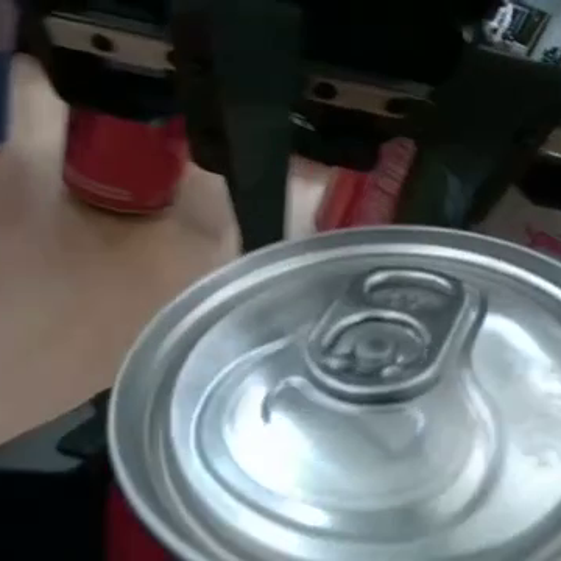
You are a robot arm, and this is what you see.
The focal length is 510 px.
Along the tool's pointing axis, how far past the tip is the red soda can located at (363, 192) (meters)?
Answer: 0.148
